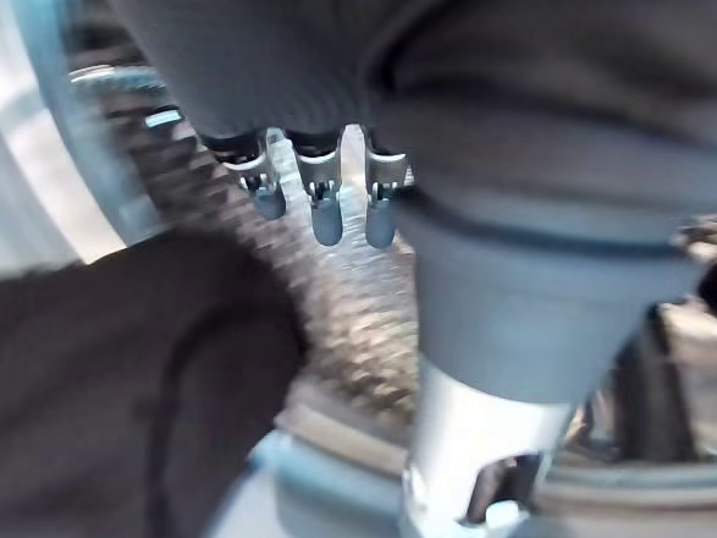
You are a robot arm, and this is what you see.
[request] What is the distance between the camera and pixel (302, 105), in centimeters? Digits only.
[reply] 7.1
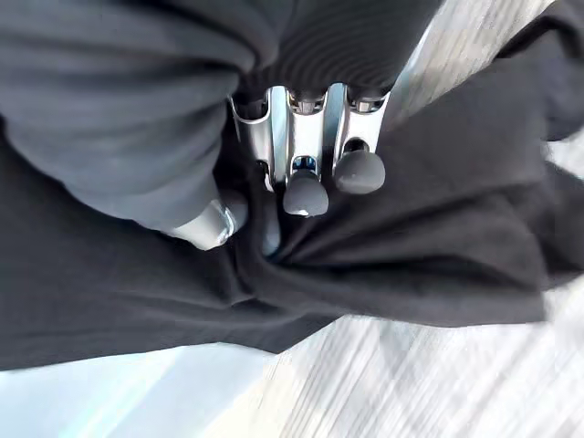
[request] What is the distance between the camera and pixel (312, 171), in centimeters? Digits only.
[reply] 12.3
